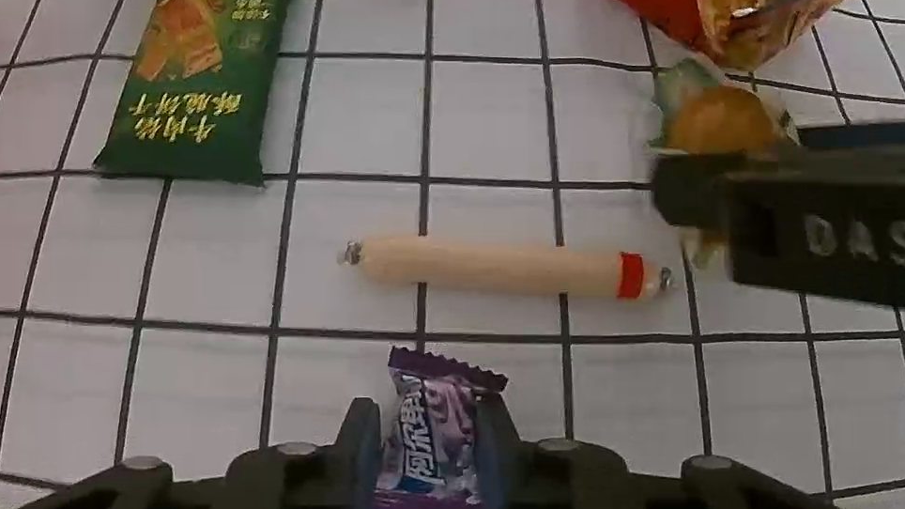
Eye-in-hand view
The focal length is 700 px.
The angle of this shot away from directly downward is 25 deg.
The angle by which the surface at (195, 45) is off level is 3 deg.
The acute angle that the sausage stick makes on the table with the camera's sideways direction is 5 deg.
